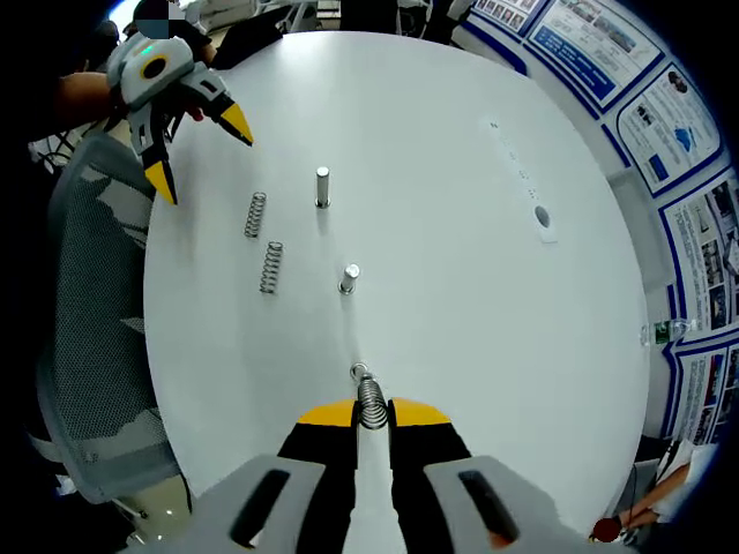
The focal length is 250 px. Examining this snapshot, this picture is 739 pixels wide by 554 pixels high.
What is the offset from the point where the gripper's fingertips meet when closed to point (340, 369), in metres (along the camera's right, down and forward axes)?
(-0.036, 0.019, 0.099)

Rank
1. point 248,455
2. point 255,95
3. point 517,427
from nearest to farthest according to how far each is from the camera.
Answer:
point 248,455, point 517,427, point 255,95

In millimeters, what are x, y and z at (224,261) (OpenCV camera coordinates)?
(-158, -26, 224)

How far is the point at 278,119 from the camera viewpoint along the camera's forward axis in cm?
27.8

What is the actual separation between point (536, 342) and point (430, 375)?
0.549 feet

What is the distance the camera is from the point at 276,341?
0.716 ft

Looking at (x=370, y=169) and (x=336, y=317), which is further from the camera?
(x=370, y=169)

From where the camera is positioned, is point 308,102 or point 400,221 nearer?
point 400,221

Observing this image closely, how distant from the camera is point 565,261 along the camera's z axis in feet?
1.051

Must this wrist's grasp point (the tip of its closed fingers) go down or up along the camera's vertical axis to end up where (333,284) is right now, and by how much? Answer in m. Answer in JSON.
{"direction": "up", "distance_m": 0.063}

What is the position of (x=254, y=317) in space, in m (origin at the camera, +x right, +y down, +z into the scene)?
(-0.117, 0.032, 0.219)

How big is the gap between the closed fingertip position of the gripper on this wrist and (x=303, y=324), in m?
0.127

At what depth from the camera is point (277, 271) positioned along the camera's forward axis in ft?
0.765

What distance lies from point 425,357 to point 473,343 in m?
0.062

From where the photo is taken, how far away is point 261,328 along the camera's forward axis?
0.716 feet

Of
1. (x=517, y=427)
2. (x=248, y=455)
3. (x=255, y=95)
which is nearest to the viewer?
(x=248, y=455)

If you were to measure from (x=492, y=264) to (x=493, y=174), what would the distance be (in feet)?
0.524

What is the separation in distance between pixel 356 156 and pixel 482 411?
0.350 metres

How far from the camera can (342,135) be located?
287 millimetres

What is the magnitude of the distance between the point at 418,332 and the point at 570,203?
1.464ft

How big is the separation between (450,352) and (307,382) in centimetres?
15.1

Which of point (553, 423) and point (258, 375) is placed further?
point (553, 423)

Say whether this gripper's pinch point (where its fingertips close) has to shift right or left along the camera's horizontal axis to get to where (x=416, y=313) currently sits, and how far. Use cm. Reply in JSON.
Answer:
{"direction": "right", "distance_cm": 4.0}

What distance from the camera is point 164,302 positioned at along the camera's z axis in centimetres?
19.9

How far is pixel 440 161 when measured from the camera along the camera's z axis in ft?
1.007

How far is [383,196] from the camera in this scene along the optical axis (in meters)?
0.275

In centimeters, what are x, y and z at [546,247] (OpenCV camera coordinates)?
(27.5, -6.1, 31.5)
